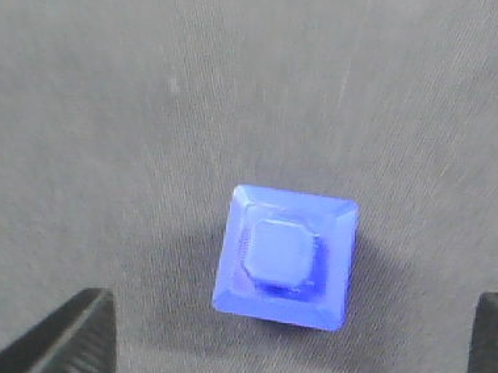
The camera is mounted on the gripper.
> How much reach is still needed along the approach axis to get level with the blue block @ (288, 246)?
That'd be 87mm.
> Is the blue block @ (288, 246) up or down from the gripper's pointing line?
Move down.
